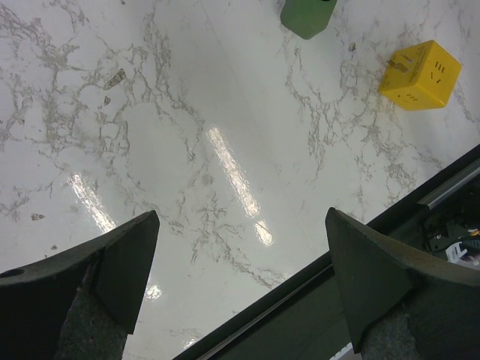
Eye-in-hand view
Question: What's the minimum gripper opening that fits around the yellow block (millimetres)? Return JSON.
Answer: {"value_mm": 81}

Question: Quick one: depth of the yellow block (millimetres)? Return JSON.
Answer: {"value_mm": 336}

